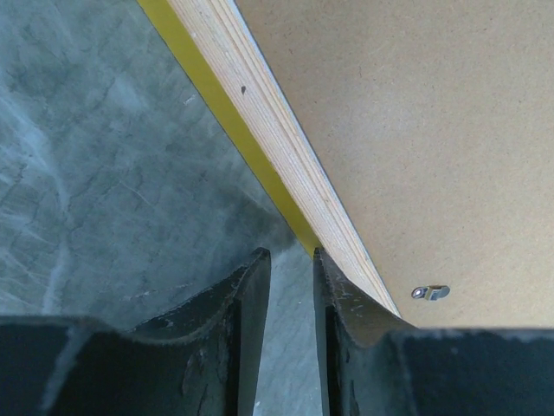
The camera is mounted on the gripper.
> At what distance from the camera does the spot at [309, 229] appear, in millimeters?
161 millimetres
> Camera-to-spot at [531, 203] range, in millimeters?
255 millimetres
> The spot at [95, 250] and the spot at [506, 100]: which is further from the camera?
the spot at [506, 100]
